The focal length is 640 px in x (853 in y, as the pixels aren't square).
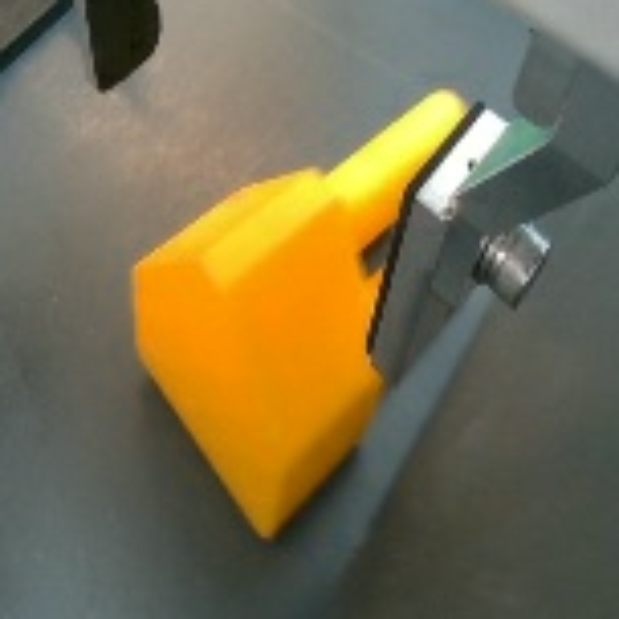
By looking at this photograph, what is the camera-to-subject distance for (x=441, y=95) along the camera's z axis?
0.673ft

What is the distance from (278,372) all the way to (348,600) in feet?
0.162

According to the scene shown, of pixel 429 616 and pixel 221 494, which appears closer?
pixel 429 616

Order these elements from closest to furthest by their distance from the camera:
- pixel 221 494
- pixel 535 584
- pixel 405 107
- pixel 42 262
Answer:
pixel 535 584
pixel 221 494
pixel 42 262
pixel 405 107

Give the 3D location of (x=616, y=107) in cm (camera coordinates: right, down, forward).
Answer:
(3.7, -1.9, 8.4)

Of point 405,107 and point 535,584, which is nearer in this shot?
point 535,584

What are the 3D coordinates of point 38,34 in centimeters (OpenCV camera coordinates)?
(-12.1, -9.3, 26.9)

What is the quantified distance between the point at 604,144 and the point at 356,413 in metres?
0.097

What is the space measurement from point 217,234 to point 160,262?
0.060ft

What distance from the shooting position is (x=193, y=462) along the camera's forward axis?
0.192 meters

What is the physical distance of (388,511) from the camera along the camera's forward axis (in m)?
0.180

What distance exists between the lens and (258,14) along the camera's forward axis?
0.941ft

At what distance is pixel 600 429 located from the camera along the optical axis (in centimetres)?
15.5

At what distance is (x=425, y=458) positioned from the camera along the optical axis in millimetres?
186

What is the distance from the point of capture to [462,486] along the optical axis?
0.169 m

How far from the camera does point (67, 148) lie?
0.792ft

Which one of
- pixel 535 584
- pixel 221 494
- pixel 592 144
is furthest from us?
pixel 221 494

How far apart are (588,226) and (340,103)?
10.1cm

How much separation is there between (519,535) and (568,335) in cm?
5.4

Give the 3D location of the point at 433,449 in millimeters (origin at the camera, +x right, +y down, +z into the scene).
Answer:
(34, 30, 186)

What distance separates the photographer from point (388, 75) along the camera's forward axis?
27.6cm

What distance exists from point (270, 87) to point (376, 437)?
0.124 m

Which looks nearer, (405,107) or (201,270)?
(201,270)
